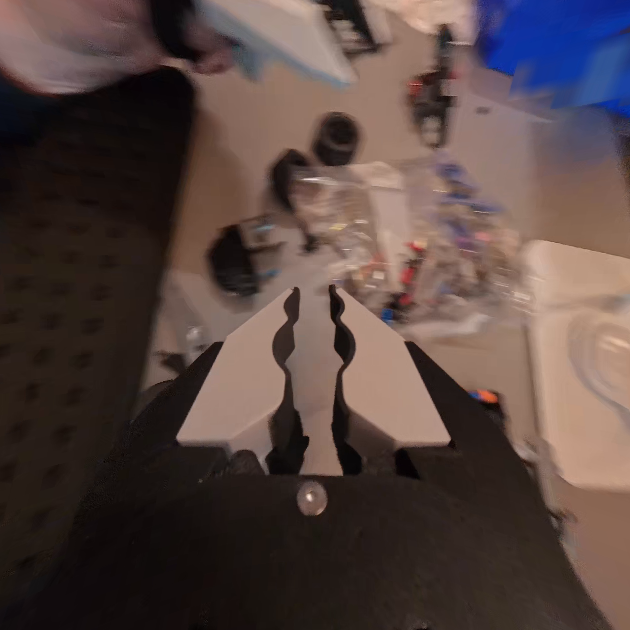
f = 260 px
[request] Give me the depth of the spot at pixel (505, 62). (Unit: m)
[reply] 0.316m
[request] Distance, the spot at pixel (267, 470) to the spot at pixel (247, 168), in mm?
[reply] 247mm
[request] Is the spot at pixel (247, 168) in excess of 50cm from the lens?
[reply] nope
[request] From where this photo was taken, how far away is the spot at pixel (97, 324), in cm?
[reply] 16.8cm
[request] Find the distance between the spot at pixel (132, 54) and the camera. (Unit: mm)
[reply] 167mm
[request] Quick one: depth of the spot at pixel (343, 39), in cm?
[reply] 26.6cm
